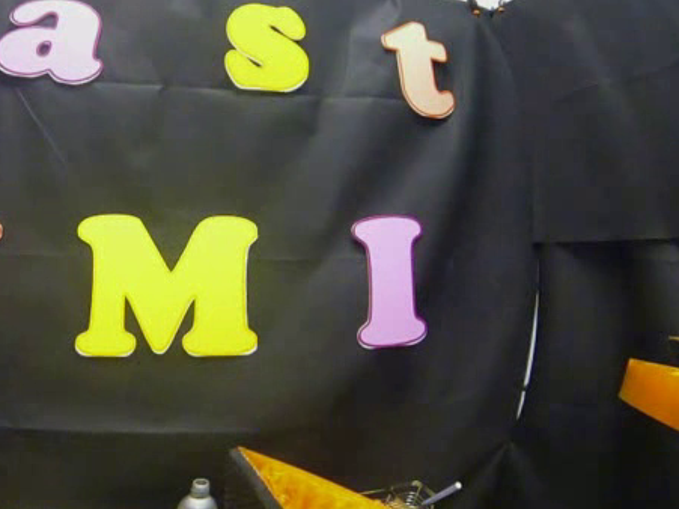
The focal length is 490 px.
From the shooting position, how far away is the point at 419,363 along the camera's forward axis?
93.6 cm

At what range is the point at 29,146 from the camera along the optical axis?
0.64m

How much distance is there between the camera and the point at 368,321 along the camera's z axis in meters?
0.91

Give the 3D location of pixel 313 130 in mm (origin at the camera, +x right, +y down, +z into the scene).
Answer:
(-35, -254, 868)

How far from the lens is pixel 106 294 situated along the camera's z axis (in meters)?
0.70

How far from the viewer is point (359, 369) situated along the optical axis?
0.90 m

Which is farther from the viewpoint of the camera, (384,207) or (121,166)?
(384,207)

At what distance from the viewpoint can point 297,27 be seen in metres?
0.86

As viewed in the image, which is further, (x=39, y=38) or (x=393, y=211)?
(x=393, y=211)

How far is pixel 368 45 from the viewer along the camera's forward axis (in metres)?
0.94

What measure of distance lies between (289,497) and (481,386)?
898mm

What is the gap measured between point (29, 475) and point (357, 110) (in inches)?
38.25

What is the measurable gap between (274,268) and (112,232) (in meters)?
0.28

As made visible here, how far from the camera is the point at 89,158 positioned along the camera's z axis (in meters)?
0.69

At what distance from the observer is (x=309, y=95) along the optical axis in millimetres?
863

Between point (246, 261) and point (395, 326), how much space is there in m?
0.33

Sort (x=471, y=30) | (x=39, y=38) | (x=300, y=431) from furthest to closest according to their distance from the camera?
1. (x=471, y=30)
2. (x=300, y=431)
3. (x=39, y=38)

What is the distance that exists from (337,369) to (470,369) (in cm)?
28.1

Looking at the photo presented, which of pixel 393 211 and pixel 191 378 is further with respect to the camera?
pixel 393 211

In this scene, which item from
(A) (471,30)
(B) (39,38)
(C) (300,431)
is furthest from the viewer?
(A) (471,30)

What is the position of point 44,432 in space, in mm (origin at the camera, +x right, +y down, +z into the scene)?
(-462, 354, 644)

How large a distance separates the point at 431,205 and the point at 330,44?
0.40 metres

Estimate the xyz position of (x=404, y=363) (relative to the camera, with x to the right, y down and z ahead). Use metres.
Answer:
(0.140, 0.233, 0.932)
